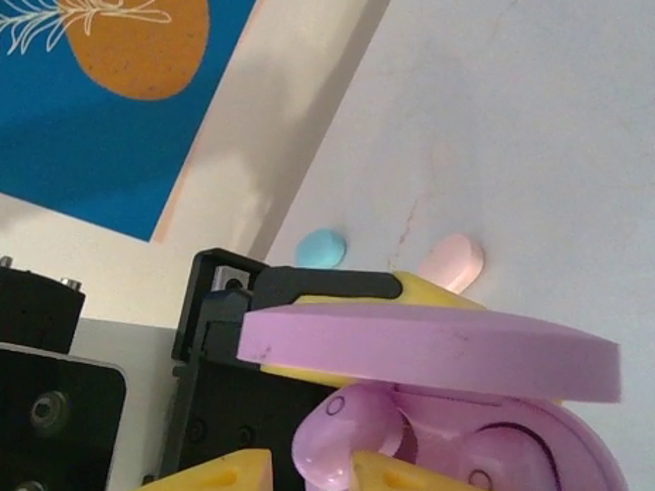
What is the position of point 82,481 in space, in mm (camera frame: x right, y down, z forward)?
(-55, 53, 118)

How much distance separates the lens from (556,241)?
16.67 inches

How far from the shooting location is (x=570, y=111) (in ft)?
1.479

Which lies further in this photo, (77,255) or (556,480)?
(77,255)

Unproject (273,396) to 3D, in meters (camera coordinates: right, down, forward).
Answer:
(-0.016, 0.044, 0.159)

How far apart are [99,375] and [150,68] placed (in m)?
0.552

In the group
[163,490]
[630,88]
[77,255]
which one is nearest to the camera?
[163,490]

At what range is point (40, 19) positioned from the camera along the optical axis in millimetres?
537

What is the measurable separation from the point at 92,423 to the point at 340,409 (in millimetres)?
59

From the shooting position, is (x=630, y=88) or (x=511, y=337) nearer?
(x=511, y=337)

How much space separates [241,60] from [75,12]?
186 mm

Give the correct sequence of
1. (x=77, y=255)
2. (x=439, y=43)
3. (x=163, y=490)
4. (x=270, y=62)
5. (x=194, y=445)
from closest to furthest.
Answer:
(x=163, y=490)
(x=194, y=445)
(x=439, y=43)
(x=77, y=255)
(x=270, y=62)

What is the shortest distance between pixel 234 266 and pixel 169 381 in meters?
0.040

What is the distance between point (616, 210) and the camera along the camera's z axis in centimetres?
39.8

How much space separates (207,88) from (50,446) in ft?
1.928

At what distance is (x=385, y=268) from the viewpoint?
0.543 m

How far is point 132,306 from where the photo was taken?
68.3 cm

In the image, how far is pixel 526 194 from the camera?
1.493 ft

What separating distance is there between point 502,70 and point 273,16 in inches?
11.47

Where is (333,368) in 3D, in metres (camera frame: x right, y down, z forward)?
(0.001, 0.018, 0.078)

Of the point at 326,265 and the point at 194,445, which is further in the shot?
the point at 326,265

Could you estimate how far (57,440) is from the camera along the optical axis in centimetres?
11.3

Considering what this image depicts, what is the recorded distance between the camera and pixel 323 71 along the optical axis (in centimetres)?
72.7
